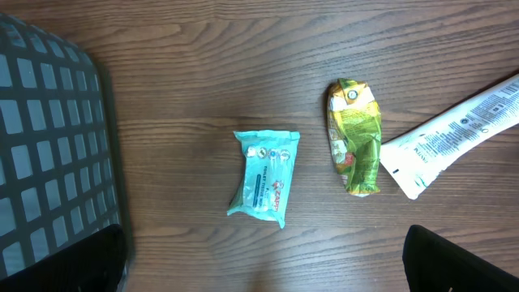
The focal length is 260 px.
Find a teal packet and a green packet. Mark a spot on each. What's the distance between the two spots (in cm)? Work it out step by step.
Teal packet: pixel (263, 183), depth ≈ 33.9 cm
Green packet: pixel (354, 135), depth ≈ 30.4 cm
Difference across the image ≈ 12.0 cm
Depth difference = 33.9 - 30.4 = 3.5 cm
Straight-line distance = √(difference across the image² + depth difference²) = √(12.0² + 3.5²) = 12.5 cm
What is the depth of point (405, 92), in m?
0.33
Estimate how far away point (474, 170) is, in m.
0.34
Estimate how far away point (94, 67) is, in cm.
31.6
